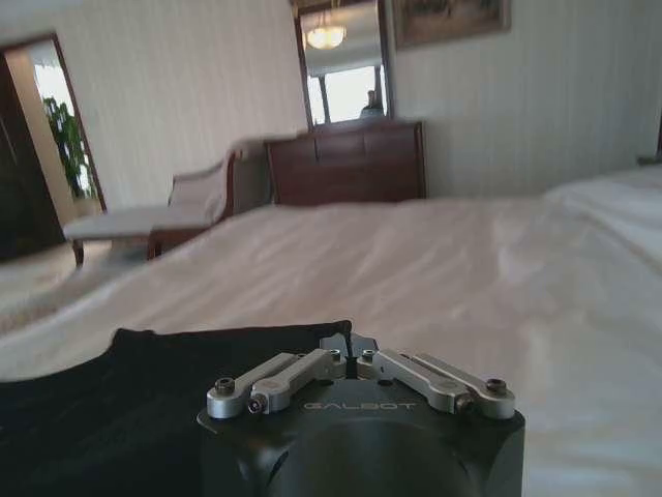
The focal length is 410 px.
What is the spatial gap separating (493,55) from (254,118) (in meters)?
1.890

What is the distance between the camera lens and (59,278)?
3.190 m

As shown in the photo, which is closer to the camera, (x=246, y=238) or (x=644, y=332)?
(x=644, y=332)

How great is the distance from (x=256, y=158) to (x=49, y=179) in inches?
110.21

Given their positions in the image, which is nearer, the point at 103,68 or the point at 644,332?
the point at 644,332

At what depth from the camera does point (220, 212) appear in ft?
9.738

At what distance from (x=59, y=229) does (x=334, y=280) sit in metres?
4.716

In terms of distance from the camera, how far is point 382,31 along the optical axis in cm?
293.4

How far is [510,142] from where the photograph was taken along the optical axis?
297.6 centimetres

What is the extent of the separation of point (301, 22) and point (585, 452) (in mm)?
3331

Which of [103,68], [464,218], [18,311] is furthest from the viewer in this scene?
[103,68]

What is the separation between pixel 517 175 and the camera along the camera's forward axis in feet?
9.950

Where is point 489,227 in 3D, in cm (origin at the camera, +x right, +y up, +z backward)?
(39.9, 6.0, -99.1)

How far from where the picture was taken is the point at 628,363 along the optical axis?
430 millimetres

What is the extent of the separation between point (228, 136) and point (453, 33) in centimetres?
195.4

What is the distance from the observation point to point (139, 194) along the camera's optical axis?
3.939 meters

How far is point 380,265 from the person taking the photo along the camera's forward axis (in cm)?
81.7

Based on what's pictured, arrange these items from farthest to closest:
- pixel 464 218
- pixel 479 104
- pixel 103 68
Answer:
pixel 103 68
pixel 479 104
pixel 464 218

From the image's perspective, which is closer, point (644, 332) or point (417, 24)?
point (644, 332)

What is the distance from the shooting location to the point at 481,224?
3.338 ft

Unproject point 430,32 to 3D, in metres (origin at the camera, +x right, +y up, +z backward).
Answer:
(0.742, 1.564, -2.879)

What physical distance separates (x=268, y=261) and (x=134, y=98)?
3471 millimetres

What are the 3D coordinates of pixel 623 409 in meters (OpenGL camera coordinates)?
(0.276, -0.147, -0.375)
